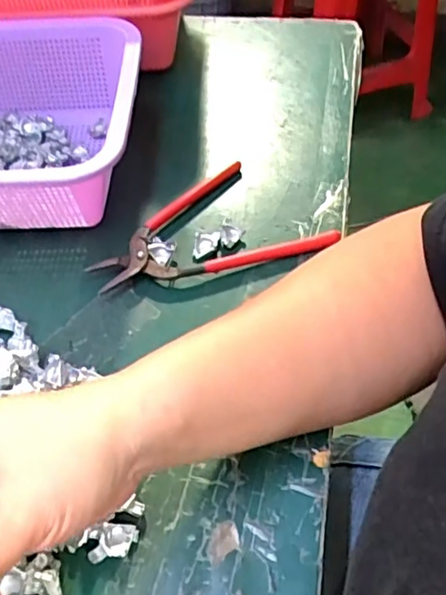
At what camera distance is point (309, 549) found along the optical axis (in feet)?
0.949

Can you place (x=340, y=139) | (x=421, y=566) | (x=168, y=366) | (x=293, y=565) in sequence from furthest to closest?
(x=340, y=139) > (x=293, y=565) > (x=168, y=366) > (x=421, y=566)

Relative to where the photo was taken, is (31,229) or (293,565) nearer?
(293,565)

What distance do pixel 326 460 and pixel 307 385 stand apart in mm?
66

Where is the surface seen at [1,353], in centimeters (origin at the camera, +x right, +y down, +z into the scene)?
(-12.9, 3.3, 34.5)

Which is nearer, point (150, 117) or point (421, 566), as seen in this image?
point (421, 566)

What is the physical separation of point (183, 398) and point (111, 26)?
1.106ft

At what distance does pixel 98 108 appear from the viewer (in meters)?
0.502

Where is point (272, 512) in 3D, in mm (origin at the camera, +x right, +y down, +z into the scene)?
(25, 110, 301)

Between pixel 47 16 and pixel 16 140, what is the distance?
3.88 inches

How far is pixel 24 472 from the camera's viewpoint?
20.6cm

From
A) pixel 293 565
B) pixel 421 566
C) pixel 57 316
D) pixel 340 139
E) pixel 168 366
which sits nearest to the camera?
pixel 421 566

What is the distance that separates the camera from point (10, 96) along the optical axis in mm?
499

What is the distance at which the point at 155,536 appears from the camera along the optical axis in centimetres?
29.6

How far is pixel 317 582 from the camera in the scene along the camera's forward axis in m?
0.281

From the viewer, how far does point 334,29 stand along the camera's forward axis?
1.895 ft

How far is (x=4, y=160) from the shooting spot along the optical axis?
455mm

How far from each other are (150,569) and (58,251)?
227mm

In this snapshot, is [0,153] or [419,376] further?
[0,153]

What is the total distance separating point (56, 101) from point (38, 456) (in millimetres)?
372

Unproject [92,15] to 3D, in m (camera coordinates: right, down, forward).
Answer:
(-0.102, -0.220, 0.472)

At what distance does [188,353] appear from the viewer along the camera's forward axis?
0.848ft

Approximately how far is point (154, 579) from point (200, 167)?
0.990ft
